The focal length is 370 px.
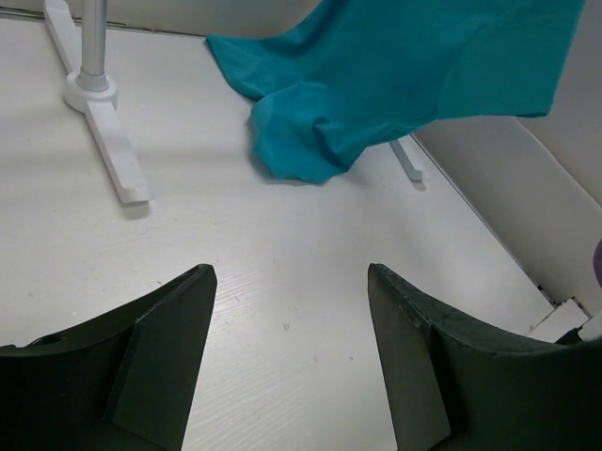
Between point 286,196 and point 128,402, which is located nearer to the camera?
point 128,402

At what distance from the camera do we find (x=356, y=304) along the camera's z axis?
45.3 cm

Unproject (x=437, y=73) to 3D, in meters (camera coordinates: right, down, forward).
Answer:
(0.191, -0.223, 0.518)

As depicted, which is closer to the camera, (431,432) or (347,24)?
(431,432)

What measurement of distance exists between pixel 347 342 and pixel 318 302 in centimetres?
5.6

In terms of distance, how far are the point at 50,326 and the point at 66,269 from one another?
56 millimetres

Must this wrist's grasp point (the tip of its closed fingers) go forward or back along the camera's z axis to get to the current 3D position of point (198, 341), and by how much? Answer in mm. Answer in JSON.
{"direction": "back", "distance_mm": 23}

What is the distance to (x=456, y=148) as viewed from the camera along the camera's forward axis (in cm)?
75.4

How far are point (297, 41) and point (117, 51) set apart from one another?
1.047 ft

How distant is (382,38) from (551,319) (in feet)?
1.718

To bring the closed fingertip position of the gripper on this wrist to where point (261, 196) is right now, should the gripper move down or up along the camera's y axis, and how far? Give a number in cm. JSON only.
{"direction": "up", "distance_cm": 6.2}

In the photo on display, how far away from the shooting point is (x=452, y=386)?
65 millimetres

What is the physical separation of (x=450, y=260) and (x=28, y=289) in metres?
0.538

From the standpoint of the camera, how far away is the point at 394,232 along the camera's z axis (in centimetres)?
56.3

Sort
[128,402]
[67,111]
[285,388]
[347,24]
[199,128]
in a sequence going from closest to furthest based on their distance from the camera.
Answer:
[128,402] → [285,388] → [67,111] → [199,128] → [347,24]

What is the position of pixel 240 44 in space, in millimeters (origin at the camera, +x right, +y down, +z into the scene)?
(-119, -349, 686)

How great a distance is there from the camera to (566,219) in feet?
2.058

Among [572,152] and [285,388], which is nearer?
[285,388]

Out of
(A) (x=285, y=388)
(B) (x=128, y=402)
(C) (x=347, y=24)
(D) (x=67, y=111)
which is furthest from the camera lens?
(C) (x=347, y=24)

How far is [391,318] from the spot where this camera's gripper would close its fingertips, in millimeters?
52

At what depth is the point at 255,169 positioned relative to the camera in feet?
1.703

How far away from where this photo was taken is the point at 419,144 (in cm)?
80.4

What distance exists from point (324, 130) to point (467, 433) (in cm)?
55.0

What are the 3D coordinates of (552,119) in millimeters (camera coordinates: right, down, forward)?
(421, -188, 616)

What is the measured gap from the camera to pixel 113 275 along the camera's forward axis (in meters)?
0.354

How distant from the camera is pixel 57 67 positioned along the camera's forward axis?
1.578 ft

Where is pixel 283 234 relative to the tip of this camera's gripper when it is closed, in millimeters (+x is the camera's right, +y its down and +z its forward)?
(-20, -12, 321)
